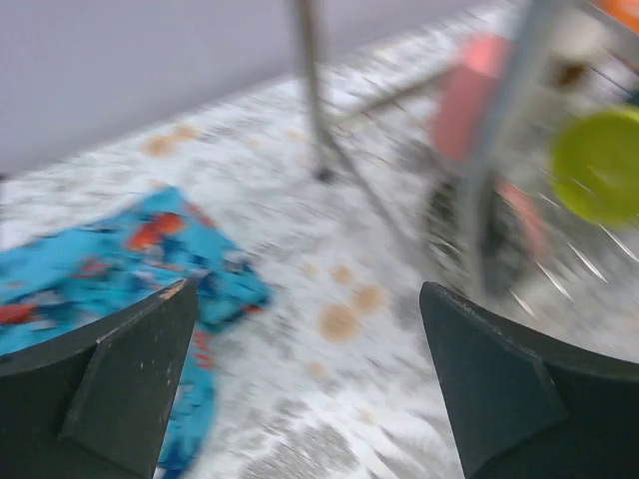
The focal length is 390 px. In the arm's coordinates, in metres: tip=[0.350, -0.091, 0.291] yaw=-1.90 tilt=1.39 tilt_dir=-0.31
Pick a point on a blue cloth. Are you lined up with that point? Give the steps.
Blue cloth: pixel (74, 276)
Where the gripper would land if it went straight down: (339, 393)
Offset right in the image: about -0.281 m
Offset up in the image: about 0.115 m
Image right, in the arm's axes = (cos(yaw), sin(yaw)) = (cos(-1.90), sin(-1.90)) = (-0.323, -0.946)
Image up, in the arm's axes = (-sin(yaw), cos(yaw)) = (0.946, -0.323)
Move = offset right * image right + offset up * image up = -0.281 * (-0.323, -0.946) + 0.115 * (0.946, -0.323) = (0.200, 0.229) m
New position = tip + move = (0.350, -0.091) + (0.200, 0.229) = (0.550, 0.138) m
Distance to move = sqrt(0.200^2 + 0.229^2) = 0.304 m
Lined up (within 0.02 m)? 0.304 >= 0.02, so no
